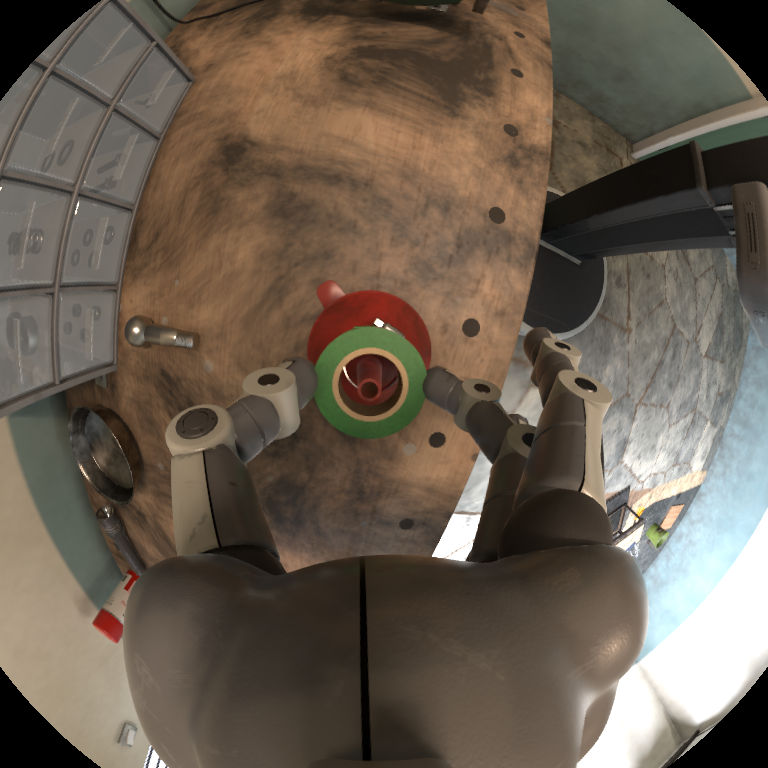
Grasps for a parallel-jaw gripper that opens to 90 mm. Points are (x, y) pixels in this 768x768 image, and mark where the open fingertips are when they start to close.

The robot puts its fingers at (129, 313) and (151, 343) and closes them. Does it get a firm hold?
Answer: No

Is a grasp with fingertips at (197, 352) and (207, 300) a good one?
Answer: No

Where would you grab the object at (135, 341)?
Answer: [[163, 355], [170, 314]]

